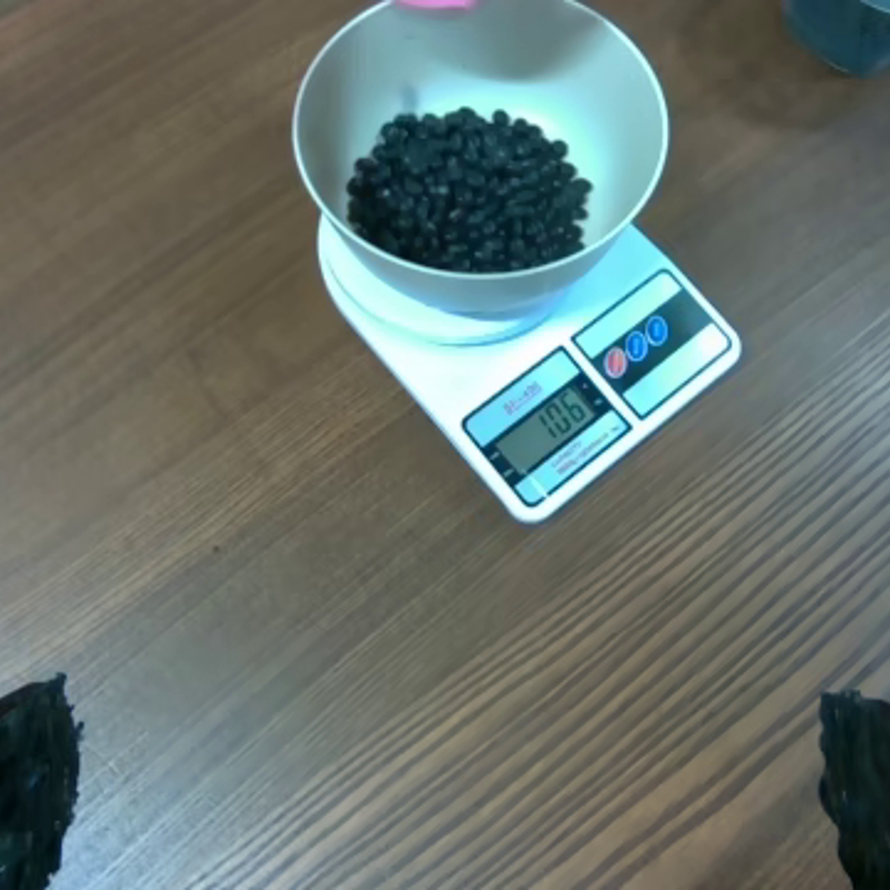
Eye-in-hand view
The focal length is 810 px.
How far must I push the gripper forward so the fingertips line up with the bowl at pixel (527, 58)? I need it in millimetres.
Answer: About 384 millimetres
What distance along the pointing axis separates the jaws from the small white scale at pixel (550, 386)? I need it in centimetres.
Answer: About 30.2 centimetres
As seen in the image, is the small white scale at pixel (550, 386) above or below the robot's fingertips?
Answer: Above
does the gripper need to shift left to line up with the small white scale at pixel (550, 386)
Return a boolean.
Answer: False
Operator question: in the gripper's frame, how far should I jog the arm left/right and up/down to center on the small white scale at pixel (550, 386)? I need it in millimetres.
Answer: Right: 41 millimetres, then down: 77 millimetres
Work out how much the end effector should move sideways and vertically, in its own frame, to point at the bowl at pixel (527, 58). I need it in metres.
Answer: Right: 0.031 metres, then up: 0.071 metres
